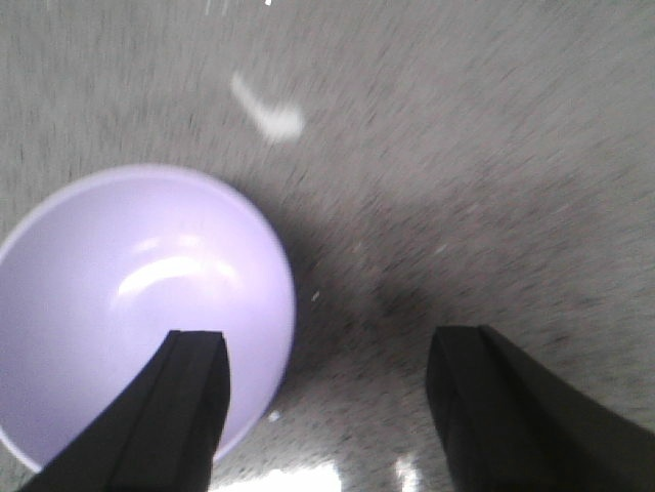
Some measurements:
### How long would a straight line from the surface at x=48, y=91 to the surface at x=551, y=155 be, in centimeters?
30 centimeters

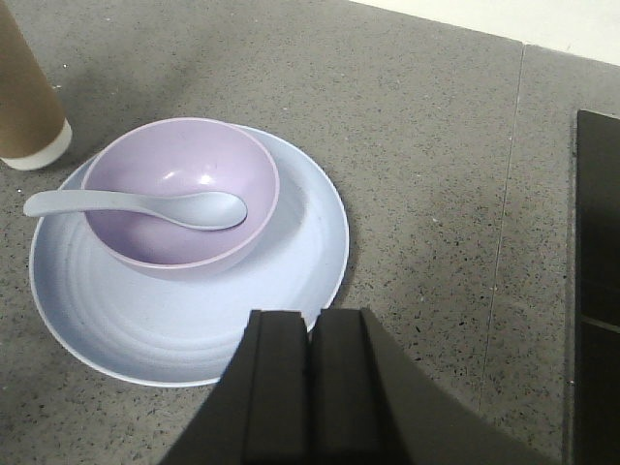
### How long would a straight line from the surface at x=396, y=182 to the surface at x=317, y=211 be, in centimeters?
9 centimeters

